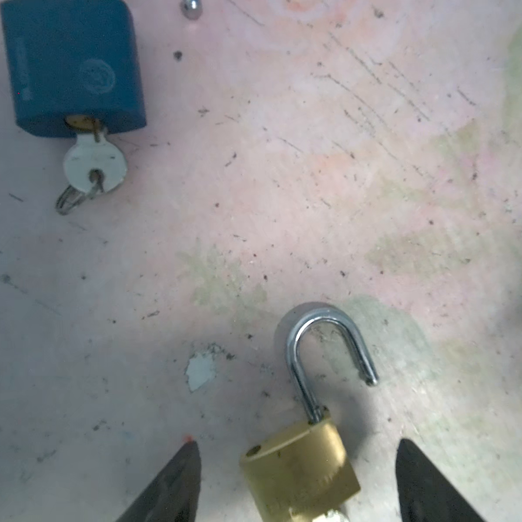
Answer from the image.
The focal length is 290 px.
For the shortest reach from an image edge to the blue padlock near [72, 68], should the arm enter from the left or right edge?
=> left
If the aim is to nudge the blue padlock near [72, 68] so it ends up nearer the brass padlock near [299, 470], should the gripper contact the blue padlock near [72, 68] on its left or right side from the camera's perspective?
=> left
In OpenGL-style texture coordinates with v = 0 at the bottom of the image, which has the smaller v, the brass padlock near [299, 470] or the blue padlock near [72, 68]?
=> the brass padlock
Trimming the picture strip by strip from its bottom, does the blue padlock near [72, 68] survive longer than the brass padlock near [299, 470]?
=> yes
